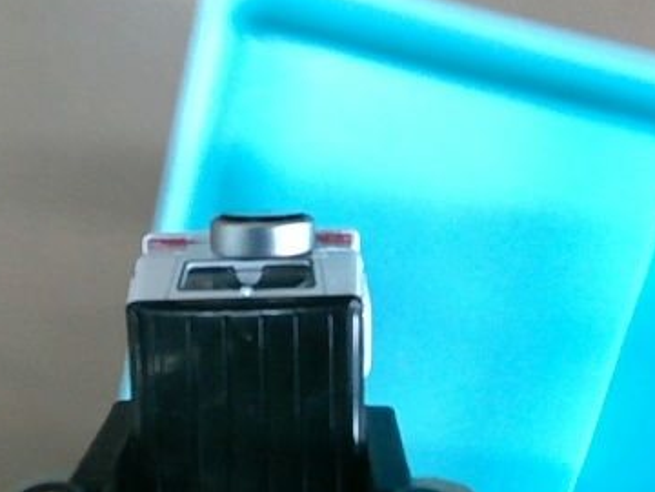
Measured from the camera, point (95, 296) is 13.5 inches away.
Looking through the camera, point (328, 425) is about 5.4 inches away.
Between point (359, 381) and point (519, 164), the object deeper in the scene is point (519, 164).
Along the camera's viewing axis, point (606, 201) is 13.8 inches out.
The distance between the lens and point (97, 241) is 13.3 inches.
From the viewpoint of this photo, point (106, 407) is 14.1 inches away.
